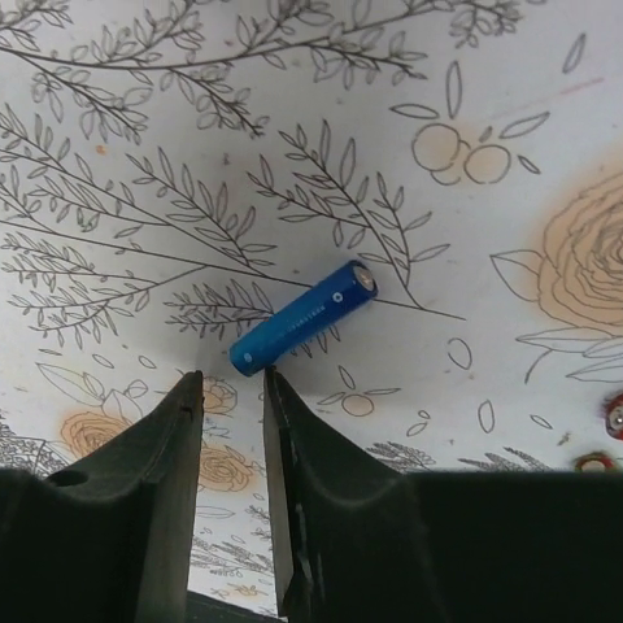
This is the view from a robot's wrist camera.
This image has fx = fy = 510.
The blue battery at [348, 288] closer than 3 cm to the fingertips? Return a boolean.
false
